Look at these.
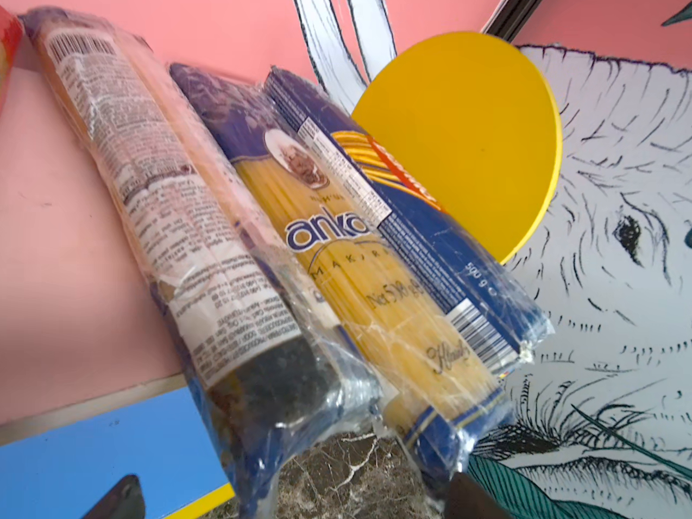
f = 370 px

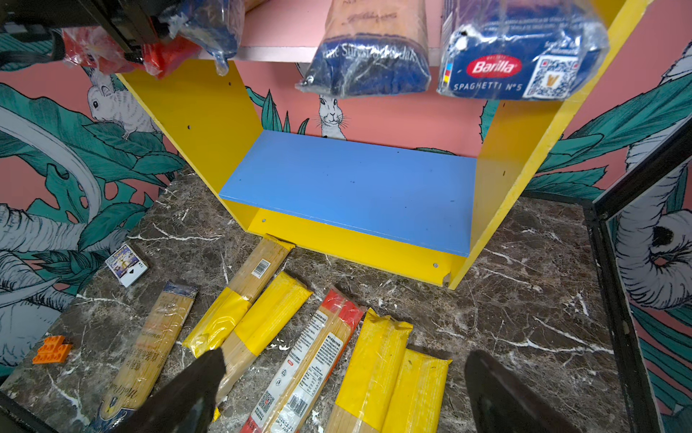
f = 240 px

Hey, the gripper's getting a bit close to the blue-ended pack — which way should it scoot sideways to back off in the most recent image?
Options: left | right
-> left
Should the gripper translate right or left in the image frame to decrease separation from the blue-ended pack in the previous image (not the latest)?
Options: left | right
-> right
